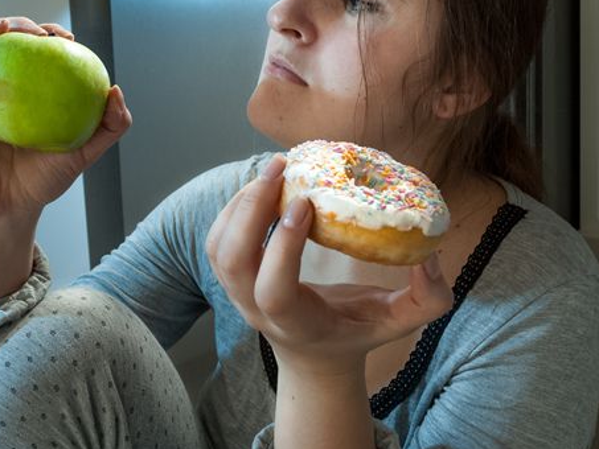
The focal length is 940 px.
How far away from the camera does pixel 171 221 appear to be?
3.47 ft

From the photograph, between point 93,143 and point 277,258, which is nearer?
point 277,258

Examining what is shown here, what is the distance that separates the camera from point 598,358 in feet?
2.55

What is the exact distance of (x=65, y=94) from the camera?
79 cm

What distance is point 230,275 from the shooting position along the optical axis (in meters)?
0.60

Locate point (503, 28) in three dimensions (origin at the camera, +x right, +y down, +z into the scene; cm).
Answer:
(19, -18, 86)

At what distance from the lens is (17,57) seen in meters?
0.78

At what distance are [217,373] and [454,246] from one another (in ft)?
0.95

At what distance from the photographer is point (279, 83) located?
0.85m

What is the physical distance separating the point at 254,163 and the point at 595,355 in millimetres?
461

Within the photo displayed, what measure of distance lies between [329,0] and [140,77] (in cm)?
73

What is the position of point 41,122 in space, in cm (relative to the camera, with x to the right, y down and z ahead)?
(-21, -8, 78)

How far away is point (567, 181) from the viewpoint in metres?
1.18

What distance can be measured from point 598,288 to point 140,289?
505mm

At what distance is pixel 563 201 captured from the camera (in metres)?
1.18

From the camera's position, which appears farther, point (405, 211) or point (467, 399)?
point (467, 399)

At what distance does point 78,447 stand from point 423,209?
339 mm

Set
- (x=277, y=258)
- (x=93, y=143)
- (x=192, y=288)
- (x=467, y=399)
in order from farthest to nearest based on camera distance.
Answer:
(x=192, y=288) → (x=93, y=143) → (x=467, y=399) → (x=277, y=258)

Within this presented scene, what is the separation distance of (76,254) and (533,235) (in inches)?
38.2

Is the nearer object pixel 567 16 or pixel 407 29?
pixel 407 29

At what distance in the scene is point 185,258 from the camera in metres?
1.06

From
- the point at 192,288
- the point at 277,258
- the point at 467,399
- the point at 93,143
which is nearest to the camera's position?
the point at 277,258

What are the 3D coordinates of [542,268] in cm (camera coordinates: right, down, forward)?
(20, 4, 79)
